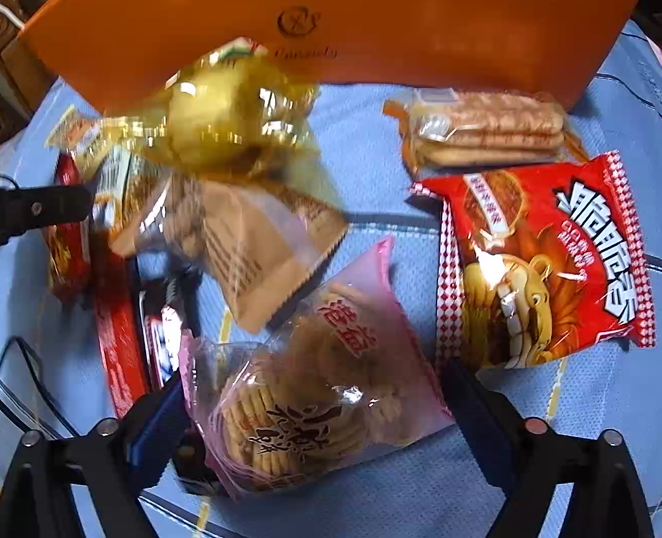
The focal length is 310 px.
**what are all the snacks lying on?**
a blue fabric surface

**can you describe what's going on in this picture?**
a bunch of wrapped snacks is spread over a blue fabric surface, with a big orange container behind them. black gripper fingers reach in from the bottom corners, and some dark cables show around the edges.

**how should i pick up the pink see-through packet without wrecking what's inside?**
grip it gently by the loose wrapper at one end so the crisp pieces inside don't get crushed.

**How far from the camera would you say the long red bar @ column 118, row 335 is?**
12.5 centimetres.

**please estimate depth for the pink cracker bag @ column 322, row 371**
9.4 centimetres.

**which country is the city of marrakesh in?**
morocco

